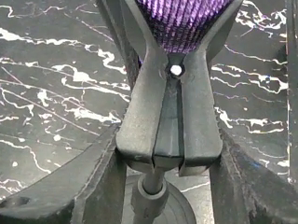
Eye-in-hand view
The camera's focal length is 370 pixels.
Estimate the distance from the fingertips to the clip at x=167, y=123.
0.034m
